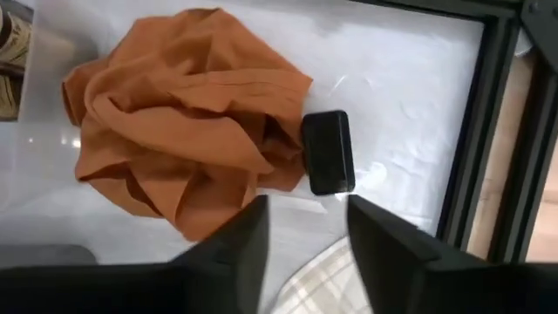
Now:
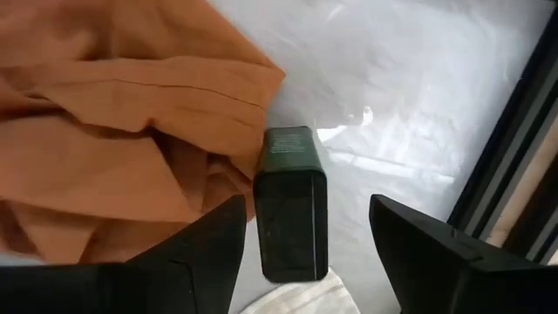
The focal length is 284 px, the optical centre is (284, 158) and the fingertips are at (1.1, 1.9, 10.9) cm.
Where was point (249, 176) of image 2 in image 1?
[294, 138]
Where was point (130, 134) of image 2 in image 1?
[216, 115]
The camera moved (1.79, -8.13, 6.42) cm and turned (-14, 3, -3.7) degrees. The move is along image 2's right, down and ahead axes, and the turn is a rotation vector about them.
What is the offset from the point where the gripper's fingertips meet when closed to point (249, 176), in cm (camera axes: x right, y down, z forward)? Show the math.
In image 1: (294, 138)
Lens distortion: small
Corrected for the turn = (294, 138) rotated by (14, -3, 3.7) degrees = (283, 66)
Disparity in y = 66 - 176 = -110 px
Pixels from centre = 66 - 158 = -92 px
Depth = (focal length · move down - pixels from centre · move ahead) / disparity = (284 · (-8.13) - (-92) · 6.42) / (-110) = (-2308.92 - (-590.64)) / (-110) = -1718.28 / (-110) = 15.6 cm
Right of the camera = (x - centre x) · depth / focal length = (249 - 284) · 15.6 / 284 = -1.9 cm
Down from the camera = (y - centre y) · depth / focal length = (176 - 158) · 15.6 / 284 = 1.0 cm
Offset = (right, down, depth) - fingertips = (-1.9, 1.0, 15.6) - (1.1, 1.9, 10.9) = (-3.0, -0.9, 4.7) cm
Would the fingertips close on that exact spot? no
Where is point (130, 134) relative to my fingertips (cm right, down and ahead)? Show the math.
In image 1: (216, 115)
Lens distortion: small
Corrected for the turn = (216, 115) rotated by (14, -3, 3.7) degrees = (200, 33)
Disparity in y = 33 - 134 = -101 px
Pixels from centre = 33 - 158 = -125 px
Depth = (focal length · move down - pixels from centre · move ahead) / disparity = (284 · (-8.13) - (-125) · 6.42) / (-101) = (-2308.92 - (-802.5)) / (-101) = -1506.42 / (-101) = 14.9 cm
Right of the camera ≈ -8.2 cm
Down from the camera ≈ -1.2 cm
Offset = (right, down, depth) - fingertips = (-8.2, -1.2, 14.9) - (1.1, 1.9, 10.9) = (-9.3, -3.1, 4.0) cm
Would the fingertips close on that exact spot? no
